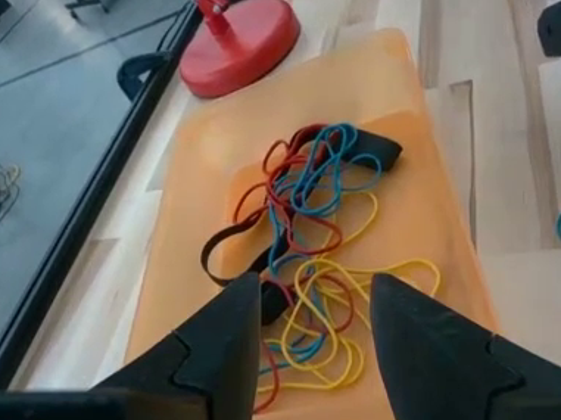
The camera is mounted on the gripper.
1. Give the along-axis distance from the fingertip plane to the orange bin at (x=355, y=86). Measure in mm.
287
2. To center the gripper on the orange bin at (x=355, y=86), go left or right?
right
